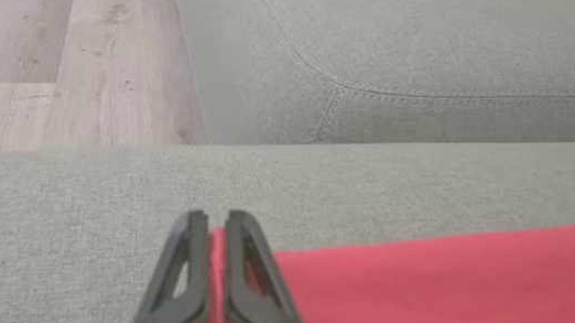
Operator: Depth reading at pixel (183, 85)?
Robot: 108.2 cm
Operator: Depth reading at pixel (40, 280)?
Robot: 18.6 cm
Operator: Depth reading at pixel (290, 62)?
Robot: 50.2 cm
